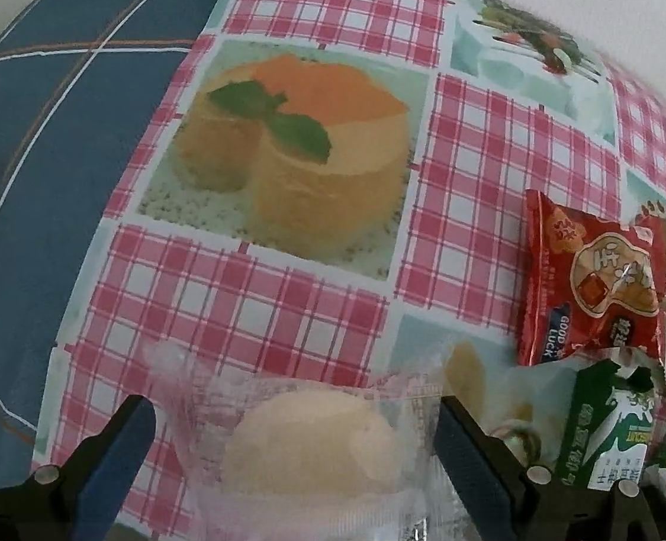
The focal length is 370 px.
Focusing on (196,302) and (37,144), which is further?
(37,144)

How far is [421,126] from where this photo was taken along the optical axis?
0.160m

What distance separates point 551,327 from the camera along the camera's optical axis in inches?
5.03

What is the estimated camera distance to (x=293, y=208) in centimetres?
14.8

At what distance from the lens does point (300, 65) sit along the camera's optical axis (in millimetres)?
166

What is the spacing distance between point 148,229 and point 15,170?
11.9 cm

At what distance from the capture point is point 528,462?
0.125m

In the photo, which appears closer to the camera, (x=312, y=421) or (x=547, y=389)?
(x=312, y=421)

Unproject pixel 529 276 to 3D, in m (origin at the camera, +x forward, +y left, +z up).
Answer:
(0.136, -0.082, -0.001)

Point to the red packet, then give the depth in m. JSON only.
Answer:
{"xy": [587, 284], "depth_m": 0.118}

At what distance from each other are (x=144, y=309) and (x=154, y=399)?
0.121ft

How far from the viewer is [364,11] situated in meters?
0.169

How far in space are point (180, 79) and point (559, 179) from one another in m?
0.206

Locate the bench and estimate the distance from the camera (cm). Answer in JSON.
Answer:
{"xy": [321, 302], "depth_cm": 13.8}

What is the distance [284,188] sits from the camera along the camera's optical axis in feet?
0.493

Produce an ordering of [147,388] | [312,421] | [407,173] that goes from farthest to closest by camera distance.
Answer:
[407,173] > [147,388] > [312,421]

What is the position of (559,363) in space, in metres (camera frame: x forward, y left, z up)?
(0.137, -0.103, -0.039)

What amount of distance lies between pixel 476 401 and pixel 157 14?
299 millimetres

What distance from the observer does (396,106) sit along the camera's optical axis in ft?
0.531
